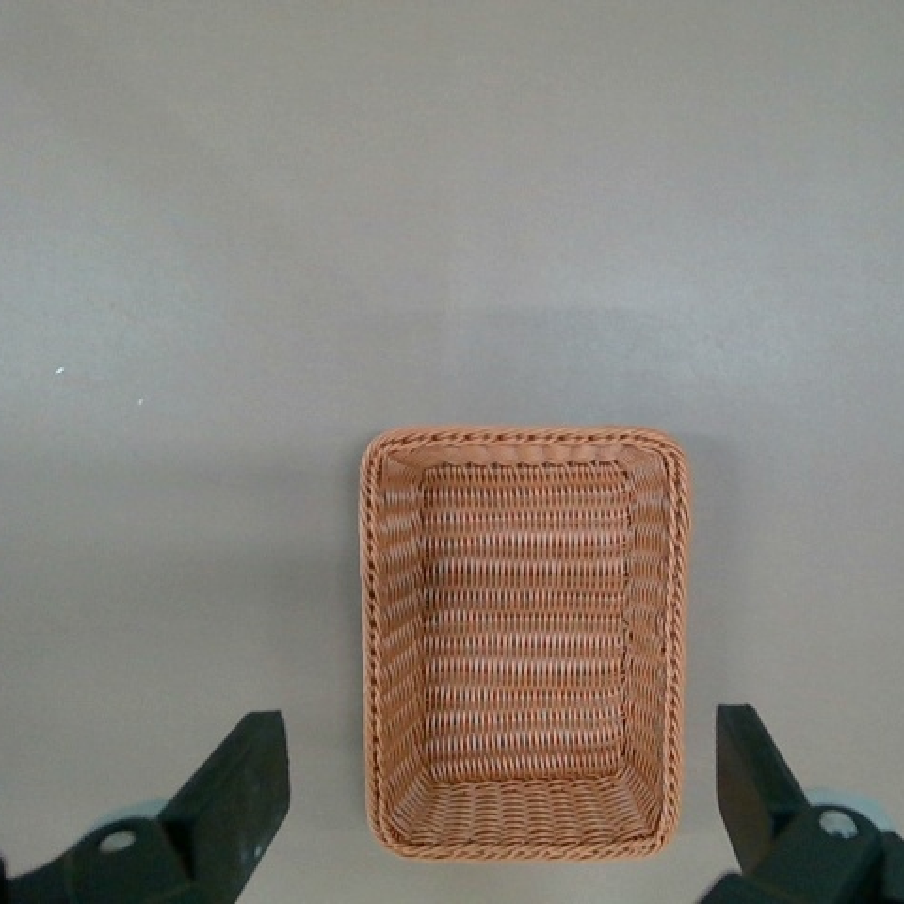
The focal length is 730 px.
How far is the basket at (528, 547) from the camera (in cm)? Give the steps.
True span ≈ 33.2 cm
Edges: (524, 428), (524, 857)
Span in the image = 857 - 428 = 429 px
Depth = focal length × true span / span in the image = 730 × 33.2 / 429 = 56.5 cm
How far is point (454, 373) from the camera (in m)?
0.589
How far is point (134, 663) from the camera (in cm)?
60.7
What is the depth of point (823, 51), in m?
0.563
